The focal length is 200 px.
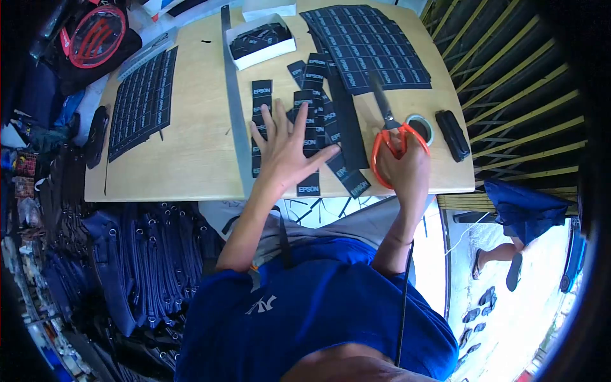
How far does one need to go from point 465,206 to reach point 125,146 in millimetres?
1426

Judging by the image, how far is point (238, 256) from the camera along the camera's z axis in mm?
317

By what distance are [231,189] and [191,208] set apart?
1.801ft

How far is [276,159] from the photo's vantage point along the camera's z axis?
0.929 ft

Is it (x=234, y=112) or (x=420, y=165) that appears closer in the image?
(x=420, y=165)

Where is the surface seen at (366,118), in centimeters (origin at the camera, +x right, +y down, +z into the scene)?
(13.2, -13.5, 31.9)

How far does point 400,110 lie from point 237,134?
1.044 ft

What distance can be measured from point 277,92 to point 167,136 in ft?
0.868

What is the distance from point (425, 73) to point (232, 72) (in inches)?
16.97

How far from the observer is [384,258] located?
31.1 centimetres

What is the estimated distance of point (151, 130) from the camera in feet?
1.196

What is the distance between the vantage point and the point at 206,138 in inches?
13.72

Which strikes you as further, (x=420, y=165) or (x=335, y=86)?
(x=335, y=86)

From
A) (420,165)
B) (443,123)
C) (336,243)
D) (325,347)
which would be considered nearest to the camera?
(325,347)

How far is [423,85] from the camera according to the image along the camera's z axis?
0.306m

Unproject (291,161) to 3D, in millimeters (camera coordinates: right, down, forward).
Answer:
(-4, -47, 289)

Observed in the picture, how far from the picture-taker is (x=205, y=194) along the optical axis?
342 millimetres

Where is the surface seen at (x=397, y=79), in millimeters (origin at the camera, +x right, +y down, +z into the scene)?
(213, -232, 312)

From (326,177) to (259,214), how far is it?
127 mm

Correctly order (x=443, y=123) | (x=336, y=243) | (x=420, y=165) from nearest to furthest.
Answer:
(x=420, y=165) → (x=443, y=123) → (x=336, y=243)

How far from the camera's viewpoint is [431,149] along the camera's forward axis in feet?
0.982

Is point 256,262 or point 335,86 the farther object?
point 256,262

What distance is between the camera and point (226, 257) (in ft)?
1.059
